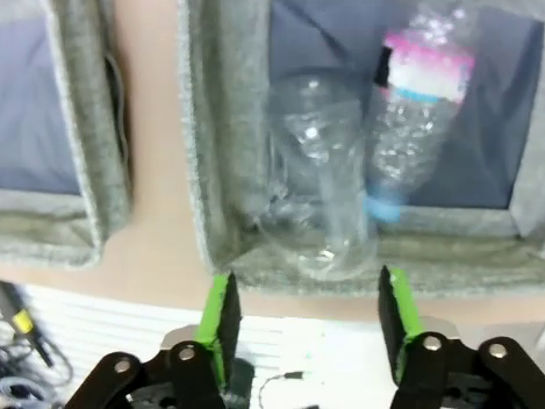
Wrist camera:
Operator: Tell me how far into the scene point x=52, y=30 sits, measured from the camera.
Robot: 20.8 cm
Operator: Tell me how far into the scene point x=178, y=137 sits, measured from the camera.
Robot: 32.4 cm
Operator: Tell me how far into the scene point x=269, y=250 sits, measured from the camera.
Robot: 31.4 cm
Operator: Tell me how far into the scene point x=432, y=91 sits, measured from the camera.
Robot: 24.5 cm
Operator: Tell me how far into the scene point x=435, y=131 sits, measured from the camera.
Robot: 26.6 cm
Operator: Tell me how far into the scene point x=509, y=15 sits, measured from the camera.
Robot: 24.6 cm
